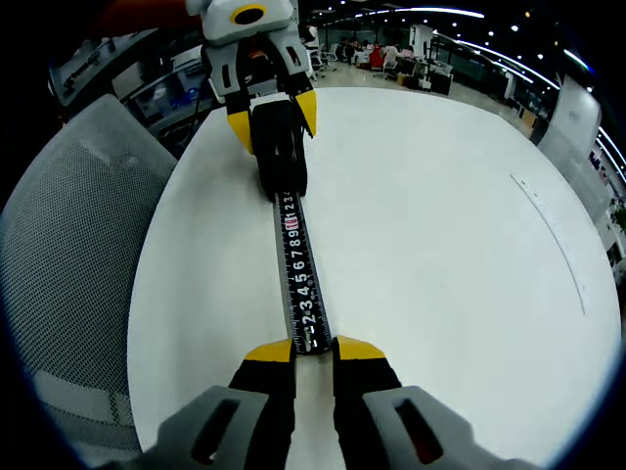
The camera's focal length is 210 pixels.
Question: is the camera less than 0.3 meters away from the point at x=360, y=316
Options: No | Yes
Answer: Yes

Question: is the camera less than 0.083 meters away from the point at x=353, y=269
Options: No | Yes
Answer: No

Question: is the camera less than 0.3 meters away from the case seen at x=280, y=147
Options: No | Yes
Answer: Yes

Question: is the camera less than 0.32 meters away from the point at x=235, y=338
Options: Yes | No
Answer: Yes

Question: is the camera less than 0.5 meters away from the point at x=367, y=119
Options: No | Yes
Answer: Yes

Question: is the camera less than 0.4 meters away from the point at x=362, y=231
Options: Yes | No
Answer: Yes

